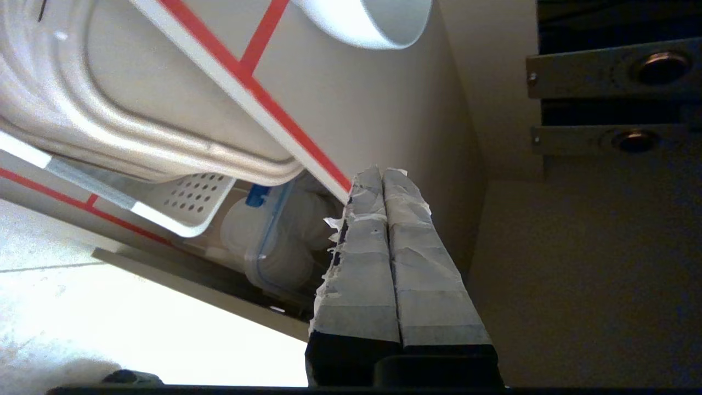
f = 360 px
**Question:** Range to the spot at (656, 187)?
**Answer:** 56.3 cm.

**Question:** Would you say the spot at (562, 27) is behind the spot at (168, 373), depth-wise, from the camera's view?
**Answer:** No.

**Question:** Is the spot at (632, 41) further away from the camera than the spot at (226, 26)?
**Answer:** Yes.

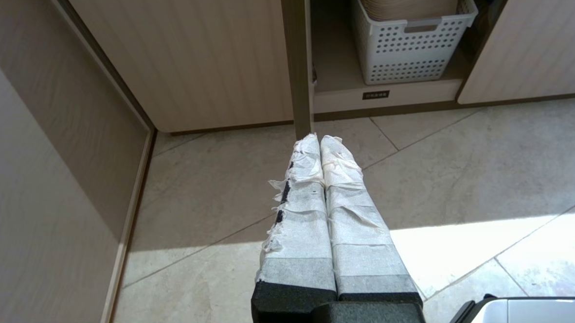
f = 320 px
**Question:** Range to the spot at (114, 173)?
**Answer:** 74.8 cm.

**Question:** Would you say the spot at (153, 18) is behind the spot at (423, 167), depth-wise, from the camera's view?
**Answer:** No.

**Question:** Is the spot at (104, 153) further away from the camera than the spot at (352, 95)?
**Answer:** No.

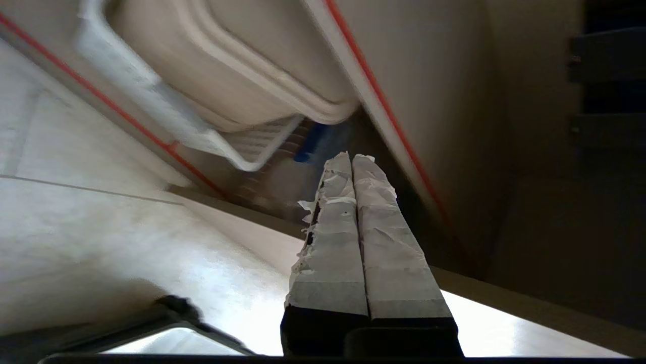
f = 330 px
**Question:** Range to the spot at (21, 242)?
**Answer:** 50.2 cm.

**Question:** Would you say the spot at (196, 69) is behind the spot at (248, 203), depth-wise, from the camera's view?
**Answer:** No.

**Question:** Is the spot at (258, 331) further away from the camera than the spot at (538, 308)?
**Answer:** Yes.

